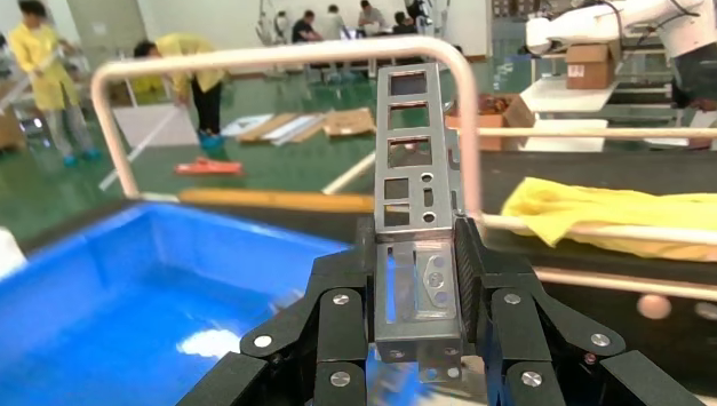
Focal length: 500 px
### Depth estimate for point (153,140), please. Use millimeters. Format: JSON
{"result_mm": 5241}

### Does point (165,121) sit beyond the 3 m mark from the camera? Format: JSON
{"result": true}

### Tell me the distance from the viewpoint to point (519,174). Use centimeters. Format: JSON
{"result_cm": 140.7}

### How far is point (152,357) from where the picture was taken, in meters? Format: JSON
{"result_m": 0.426}

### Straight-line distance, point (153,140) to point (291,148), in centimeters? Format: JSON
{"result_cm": 146.1}

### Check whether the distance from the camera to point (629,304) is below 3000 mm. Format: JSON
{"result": true}

